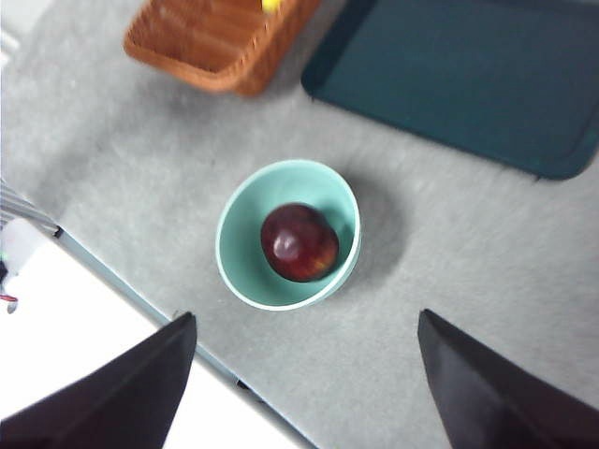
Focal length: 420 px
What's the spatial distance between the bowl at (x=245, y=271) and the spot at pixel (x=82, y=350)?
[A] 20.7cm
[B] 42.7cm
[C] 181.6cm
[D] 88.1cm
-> A
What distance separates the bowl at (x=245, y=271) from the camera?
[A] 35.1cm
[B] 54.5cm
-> A
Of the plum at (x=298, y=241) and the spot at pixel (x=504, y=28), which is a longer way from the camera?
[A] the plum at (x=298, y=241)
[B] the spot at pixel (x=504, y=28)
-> B
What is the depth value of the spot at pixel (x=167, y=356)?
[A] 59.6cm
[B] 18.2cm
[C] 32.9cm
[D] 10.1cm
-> D
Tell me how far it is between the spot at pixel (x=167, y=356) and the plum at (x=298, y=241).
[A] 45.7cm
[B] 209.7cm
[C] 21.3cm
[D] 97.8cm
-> C
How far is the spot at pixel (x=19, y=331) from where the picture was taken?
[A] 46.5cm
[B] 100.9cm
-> A
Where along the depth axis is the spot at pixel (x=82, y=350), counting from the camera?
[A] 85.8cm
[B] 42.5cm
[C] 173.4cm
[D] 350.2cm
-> B
